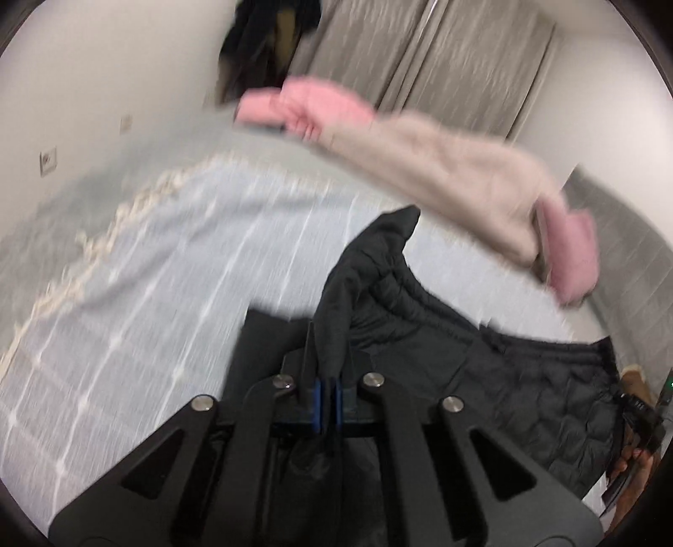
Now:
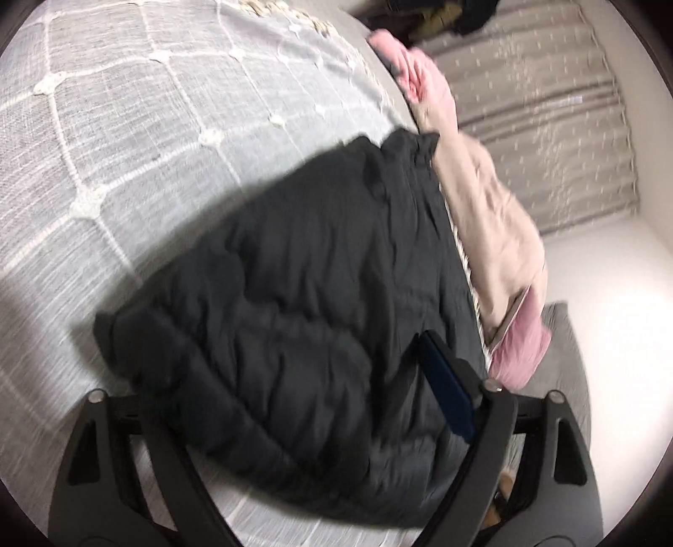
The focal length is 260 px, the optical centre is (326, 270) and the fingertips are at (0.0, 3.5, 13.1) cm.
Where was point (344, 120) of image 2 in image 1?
[235, 285]
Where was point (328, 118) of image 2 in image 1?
[216, 312]
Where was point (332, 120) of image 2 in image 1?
[221, 307]
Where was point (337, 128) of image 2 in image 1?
[231, 309]
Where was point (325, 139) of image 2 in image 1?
[226, 340]
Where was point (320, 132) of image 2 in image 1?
[217, 340]
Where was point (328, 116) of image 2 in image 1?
[216, 307]
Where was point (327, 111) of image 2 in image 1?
[212, 302]
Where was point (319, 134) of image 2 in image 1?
[217, 344]
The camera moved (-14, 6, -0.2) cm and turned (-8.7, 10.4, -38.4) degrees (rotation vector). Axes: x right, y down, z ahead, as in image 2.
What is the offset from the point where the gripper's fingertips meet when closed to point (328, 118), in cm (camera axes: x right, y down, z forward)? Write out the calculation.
Match in image 1: (216, 312)
Lens distortion: too large to triangulate
Depth ≈ 20.0 cm
Right of the camera ≈ 0.1 cm
Down from the camera ≈ -13.3 cm
Offset = (right, down, depth) − fingertips = (0.1, -13.3, 20.0) − (0.0, 3.5, 13.1) = (0.1, -16.8, 6.9) cm
Would the fingertips close on that exact spot? no
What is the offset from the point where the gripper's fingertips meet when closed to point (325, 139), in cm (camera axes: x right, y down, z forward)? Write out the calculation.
Match in image 1: (226, 340)
Lens distortion: too large to triangulate
Depth ≈ 19.0 cm
Right of the camera ≈ -0.1 cm
Down from the camera ≈ -10.5 cm
Offset = (right, down, depth) − fingertips = (-0.1, -10.5, 19.0) − (0.0, 3.5, 13.1) = (-0.1, -14.0, 5.9) cm
Would the fingertips close on that exact spot? no
